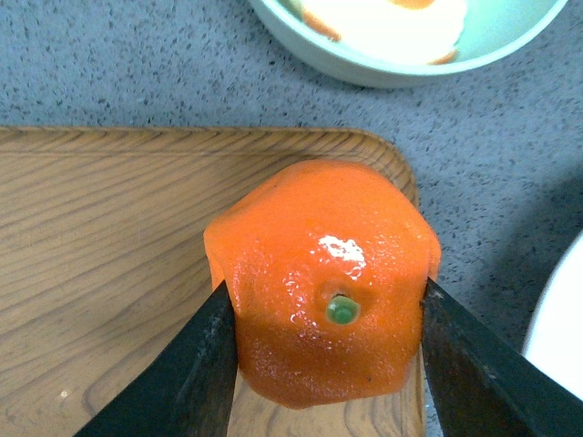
In the wrist camera image, does the wooden board at [107, 208] need to be moved right or left to be at the orange at [324, 255]?
Right
To be at the wooden board at [107, 208], must the orange at [324, 255] go farther from the camera or closer to it?
Farther
Looking at this image, is the orange at [324, 255] too wide for a gripper whose fingers open to 1 in? (yes/no)
Yes
